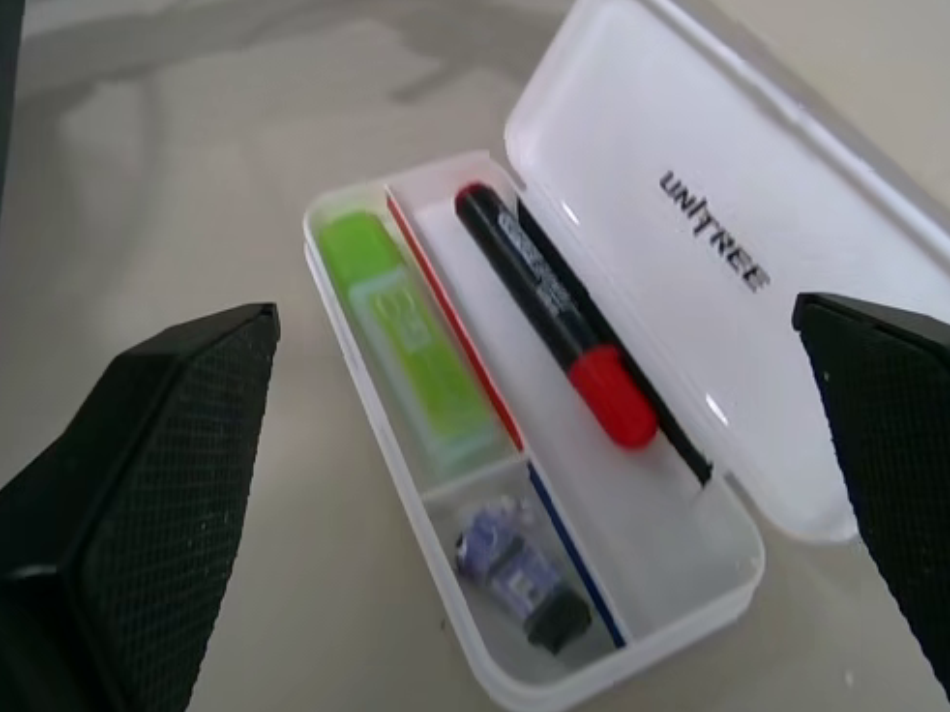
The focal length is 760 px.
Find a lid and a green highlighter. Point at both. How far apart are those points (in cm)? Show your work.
Lid: at (703, 204), depth ≈ 25.0 cm
Green highlighter: at (453, 418), depth ≈ 25.5 cm
Offset in the image plane ≈ 10.9 cm
Depth offset = 25.5 - 25.0 = 0.5 cm
Straight-line distance = √(offset in the image plane² + depth offset²) = √(10.9² + 0.5²) = 10.9 cm
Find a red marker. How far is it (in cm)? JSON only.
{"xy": [591, 360], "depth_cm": 26.4}
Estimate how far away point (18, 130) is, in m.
0.382
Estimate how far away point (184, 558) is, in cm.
6.9
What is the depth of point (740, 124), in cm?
23.9
